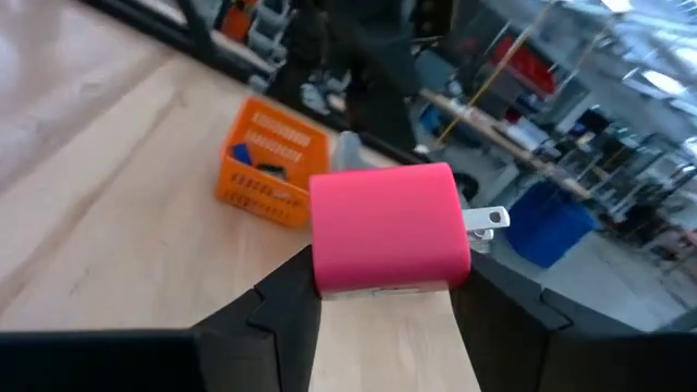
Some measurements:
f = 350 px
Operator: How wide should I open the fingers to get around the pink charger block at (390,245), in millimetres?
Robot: 36 millimetres
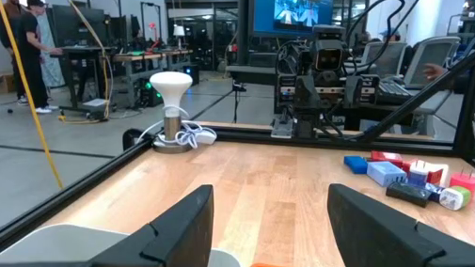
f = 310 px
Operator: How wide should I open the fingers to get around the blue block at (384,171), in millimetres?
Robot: 66 millimetres
